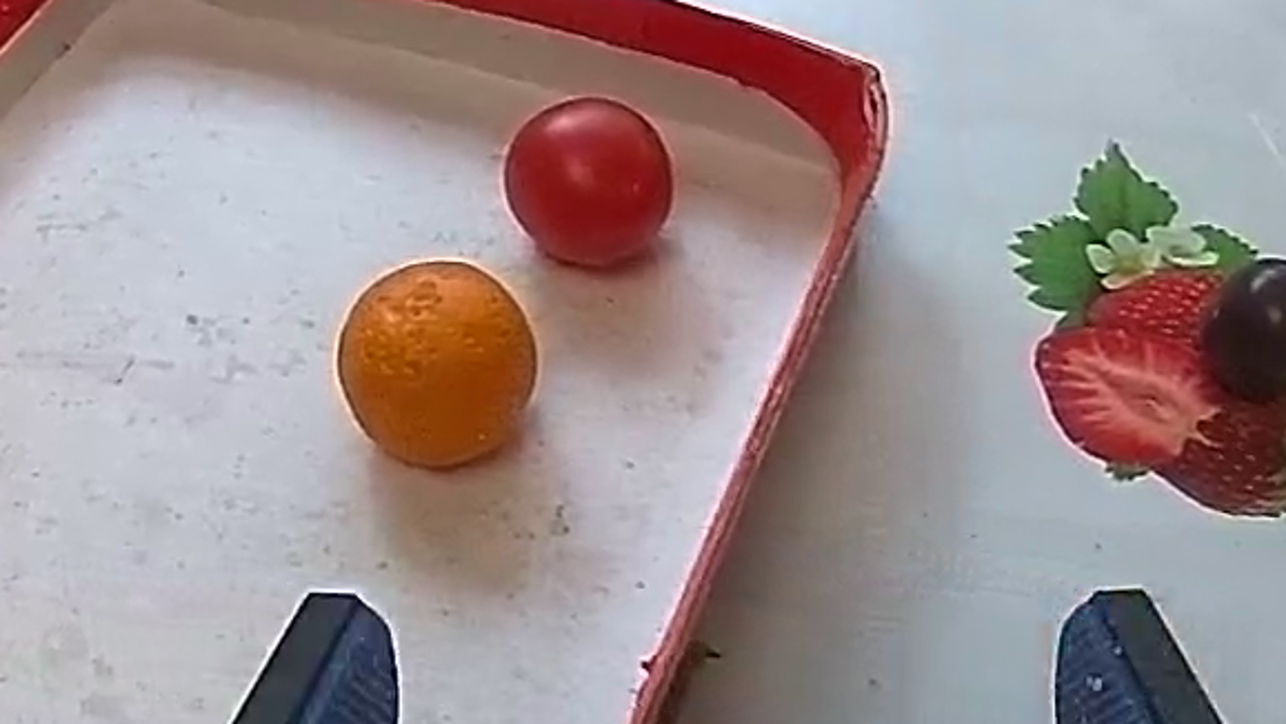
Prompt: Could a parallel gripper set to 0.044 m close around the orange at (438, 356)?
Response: yes

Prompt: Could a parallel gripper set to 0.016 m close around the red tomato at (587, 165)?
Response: no

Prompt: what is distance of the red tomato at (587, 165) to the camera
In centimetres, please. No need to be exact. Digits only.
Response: 26

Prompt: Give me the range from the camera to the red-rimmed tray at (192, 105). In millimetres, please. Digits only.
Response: 298

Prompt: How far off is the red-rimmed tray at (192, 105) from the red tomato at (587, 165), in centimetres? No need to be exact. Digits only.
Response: 11

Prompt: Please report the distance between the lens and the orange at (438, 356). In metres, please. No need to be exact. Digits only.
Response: 0.22

